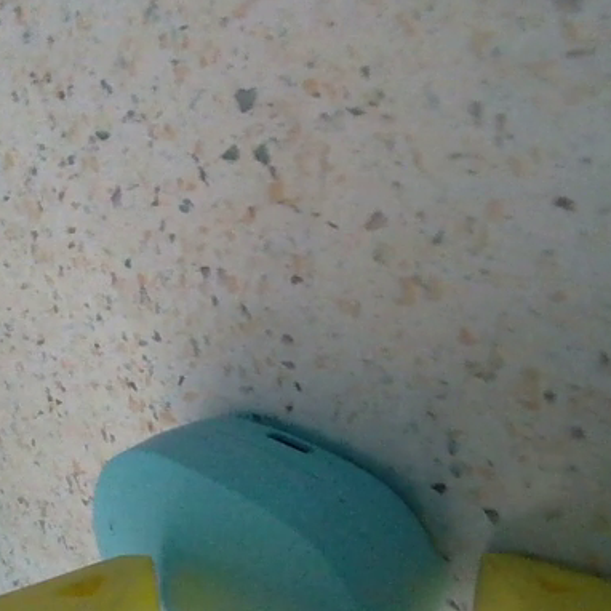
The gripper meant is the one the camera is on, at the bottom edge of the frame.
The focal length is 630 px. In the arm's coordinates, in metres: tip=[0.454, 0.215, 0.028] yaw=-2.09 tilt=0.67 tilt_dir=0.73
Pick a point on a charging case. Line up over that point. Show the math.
Charging case: pixel (274, 559)
Where the gripper would land: (317, 587)
Error right in the image ≈ 0.000 m
Error up in the image ≈ 0.009 m
Image right, in the arm's axes = (cos(yaw), sin(yaw)) = (cos(-2.09), sin(-2.09)) = (-0.496, -0.868)
Image up, in the arm's axes = (-sin(yaw), cos(yaw)) = (0.868, -0.496)
Move = error right × image right + error up × image up = 0.000 × (-0.496, -0.868) + 0.009 × (0.868, -0.496) = (0.008, -0.004) m
New position = tip + move = (0.454, 0.215) + (0.008, -0.004) = (0.462, 0.211) m
Distance to move = √(0.008² + (-0.004)²) = 0.009 m
Lined up before moving (within 0.02 m)? 0.009 < 0.02, so yes
